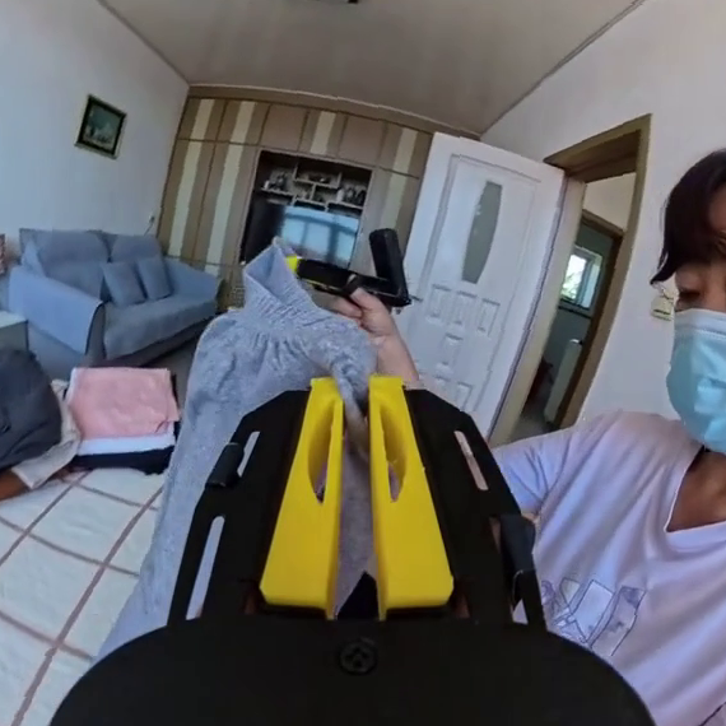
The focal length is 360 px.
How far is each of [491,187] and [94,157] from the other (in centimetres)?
333.9

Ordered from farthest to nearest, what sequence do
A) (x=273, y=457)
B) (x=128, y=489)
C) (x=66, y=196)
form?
(x=66, y=196) → (x=128, y=489) → (x=273, y=457)

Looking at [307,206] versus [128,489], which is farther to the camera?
[307,206]

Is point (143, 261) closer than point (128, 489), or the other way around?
point (128, 489)

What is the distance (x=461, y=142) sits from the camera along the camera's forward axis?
2.186 meters

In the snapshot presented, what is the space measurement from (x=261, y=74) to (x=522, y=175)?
118.80 inches

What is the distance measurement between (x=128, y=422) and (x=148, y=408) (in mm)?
78

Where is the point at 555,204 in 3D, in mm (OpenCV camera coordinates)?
(1378, -1133, 2222)

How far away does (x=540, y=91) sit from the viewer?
2406 millimetres

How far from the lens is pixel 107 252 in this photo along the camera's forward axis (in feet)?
8.622

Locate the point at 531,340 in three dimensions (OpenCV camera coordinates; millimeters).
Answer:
(1259, -175, 2517)

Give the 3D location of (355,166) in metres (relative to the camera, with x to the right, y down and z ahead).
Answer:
(-0.057, -2.285, 3.829)

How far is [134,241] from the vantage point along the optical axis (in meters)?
3.083

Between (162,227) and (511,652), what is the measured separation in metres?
4.864

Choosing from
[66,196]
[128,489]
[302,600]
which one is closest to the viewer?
[302,600]

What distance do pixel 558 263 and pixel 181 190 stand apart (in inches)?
161.51

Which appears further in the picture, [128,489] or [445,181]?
[445,181]

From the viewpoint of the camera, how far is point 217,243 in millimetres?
3964

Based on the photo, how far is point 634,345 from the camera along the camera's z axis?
1275mm

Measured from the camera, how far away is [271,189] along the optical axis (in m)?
4.090

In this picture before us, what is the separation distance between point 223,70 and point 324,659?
4.666 metres

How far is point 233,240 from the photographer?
3968 mm

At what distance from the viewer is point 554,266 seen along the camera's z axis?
2331mm
